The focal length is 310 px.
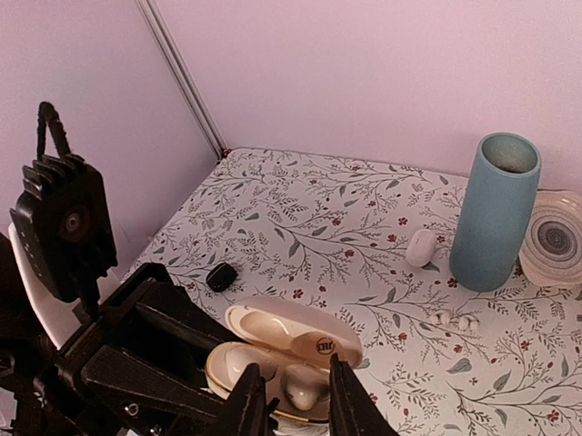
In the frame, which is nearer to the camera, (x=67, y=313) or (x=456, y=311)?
(x=67, y=313)

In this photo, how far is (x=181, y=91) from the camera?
2.381 feet

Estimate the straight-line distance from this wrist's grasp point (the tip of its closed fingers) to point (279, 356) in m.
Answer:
0.01

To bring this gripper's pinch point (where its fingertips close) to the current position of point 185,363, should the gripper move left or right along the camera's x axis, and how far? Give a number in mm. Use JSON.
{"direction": "left", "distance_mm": 59}

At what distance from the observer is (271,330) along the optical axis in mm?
108

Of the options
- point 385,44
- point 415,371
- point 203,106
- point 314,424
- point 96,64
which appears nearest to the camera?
point 314,424

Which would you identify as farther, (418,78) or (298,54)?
(298,54)

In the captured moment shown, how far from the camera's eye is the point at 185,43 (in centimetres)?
62.6

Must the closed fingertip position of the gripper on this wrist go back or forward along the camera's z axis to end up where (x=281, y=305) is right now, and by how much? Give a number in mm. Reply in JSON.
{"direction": "forward", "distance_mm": 19}

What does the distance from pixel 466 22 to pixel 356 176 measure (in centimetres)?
36.2

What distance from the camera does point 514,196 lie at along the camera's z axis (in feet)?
0.81

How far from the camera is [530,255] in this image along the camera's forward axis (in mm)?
368

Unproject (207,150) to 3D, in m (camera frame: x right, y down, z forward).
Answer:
(-0.239, -0.187, 0.848)

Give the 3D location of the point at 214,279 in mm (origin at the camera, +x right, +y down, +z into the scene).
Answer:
(-133, 108, 513)

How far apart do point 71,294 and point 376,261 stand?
1.416 feet

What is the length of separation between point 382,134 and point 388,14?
0.24 meters

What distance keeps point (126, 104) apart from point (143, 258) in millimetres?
354

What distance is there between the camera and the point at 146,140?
67.6cm

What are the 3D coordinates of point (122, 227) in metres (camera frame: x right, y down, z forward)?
(-0.405, 0.028, 0.666)

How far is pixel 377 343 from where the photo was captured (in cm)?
38.0

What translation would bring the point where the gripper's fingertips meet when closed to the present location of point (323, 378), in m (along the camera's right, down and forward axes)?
(0.010, 0.005, 0.005)

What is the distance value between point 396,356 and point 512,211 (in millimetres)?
230

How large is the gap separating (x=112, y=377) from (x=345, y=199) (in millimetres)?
519

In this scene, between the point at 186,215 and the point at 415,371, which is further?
the point at 186,215

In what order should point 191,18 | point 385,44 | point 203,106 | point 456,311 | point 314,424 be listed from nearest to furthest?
point 314,424
point 456,311
point 385,44
point 191,18
point 203,106

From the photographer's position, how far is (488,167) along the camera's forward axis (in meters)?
0.25

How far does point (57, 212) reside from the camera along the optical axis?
0.09 metres
